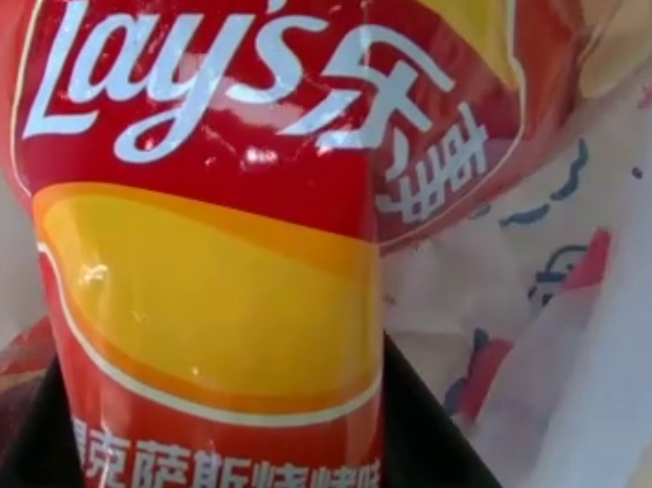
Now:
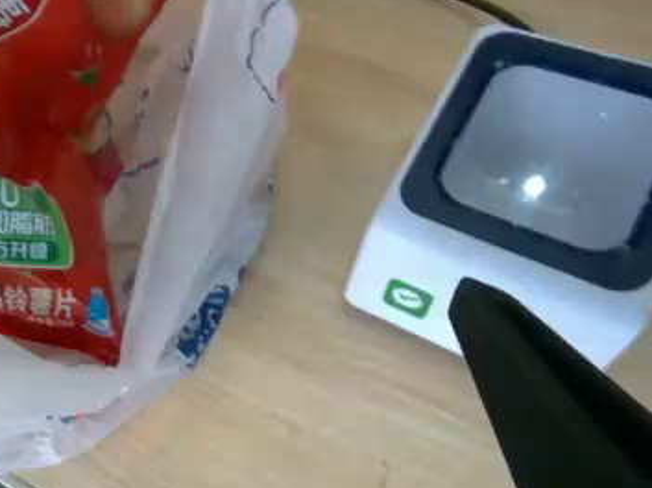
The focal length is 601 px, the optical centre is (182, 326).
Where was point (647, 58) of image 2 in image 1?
out of view
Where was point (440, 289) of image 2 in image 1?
out of view
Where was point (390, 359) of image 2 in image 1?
out of view
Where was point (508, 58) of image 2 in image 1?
out of view
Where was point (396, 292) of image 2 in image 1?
out of view
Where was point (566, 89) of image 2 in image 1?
out of view
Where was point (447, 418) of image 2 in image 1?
out of view
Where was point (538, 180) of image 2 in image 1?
out of view
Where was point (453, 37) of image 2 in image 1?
out of view
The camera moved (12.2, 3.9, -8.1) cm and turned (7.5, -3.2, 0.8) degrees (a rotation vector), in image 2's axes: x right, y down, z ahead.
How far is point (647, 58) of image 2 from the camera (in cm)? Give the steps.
Match in image 1: out of view, so can't triangulate
Depth by eye ~ 30.8 cm
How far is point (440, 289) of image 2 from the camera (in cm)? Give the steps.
Match in image 1: out of view, so can't triangulate
Depth by eye ~ 22.0 cm
